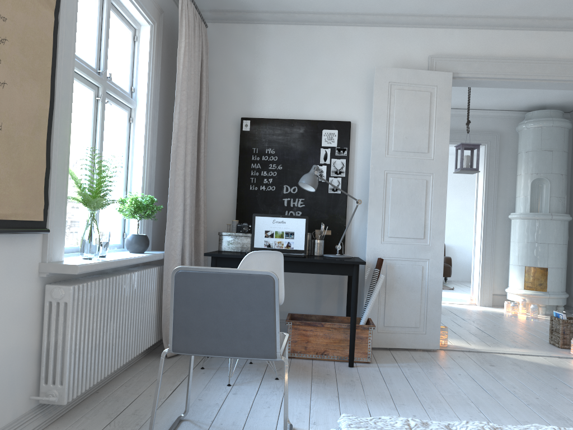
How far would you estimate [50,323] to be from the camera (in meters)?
2.31

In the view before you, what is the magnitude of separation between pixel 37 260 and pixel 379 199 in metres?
2.69

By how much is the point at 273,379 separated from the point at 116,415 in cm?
104

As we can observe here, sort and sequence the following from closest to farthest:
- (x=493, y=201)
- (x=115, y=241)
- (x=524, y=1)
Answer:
(x=115, y=241) < (x=524, y=1) < (x=493, y=201)

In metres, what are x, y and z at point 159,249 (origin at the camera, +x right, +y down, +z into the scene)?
(-1.01, 0.21, 3.96)

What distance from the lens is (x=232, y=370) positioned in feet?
10.9

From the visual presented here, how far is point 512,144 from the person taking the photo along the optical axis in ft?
23.5

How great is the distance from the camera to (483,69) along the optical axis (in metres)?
4.20

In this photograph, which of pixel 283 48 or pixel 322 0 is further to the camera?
pixel 283 48

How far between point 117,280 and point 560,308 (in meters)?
6.03

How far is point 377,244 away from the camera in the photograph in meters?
4.10

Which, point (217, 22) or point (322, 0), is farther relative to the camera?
point (217, 22)

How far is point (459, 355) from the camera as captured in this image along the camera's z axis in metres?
4.07

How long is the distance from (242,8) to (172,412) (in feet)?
10.7

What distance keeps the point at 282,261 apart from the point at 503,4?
9.01 ft

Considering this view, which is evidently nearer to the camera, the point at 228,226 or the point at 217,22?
the point at 228,226

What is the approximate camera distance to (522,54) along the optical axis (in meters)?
4.21

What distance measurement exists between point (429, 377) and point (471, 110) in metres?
4.87

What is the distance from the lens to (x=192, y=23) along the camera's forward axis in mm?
3724

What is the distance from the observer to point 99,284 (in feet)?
8.42

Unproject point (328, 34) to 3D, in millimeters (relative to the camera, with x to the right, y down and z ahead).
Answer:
(368, -1650, 4318)

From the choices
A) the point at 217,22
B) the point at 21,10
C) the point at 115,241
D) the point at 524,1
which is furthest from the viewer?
the point at 217,22

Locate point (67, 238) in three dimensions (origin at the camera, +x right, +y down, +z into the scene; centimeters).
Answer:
(-121, 8, 274)
